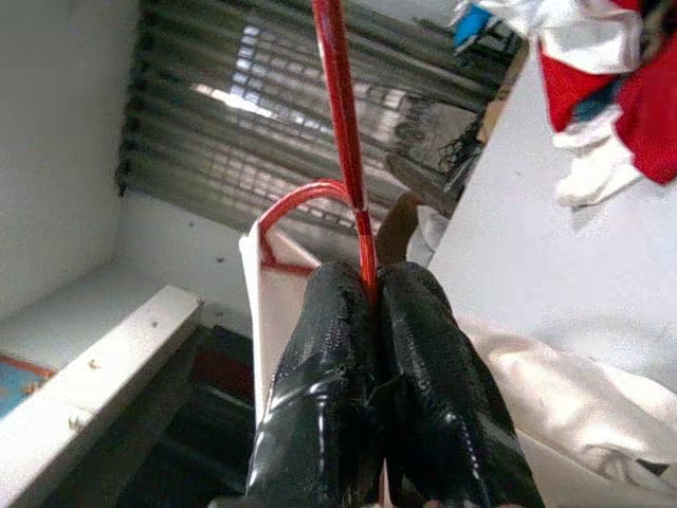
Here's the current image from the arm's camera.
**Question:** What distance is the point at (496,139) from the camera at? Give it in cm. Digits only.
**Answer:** 82.0

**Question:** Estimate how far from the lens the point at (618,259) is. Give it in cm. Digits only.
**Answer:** 31.5

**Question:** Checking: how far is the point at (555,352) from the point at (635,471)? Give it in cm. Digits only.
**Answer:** 7.6

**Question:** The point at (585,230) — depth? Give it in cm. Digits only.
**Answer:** 37.5

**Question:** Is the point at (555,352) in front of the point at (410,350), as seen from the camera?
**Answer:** No

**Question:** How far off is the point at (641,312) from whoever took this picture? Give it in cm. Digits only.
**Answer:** 27.1

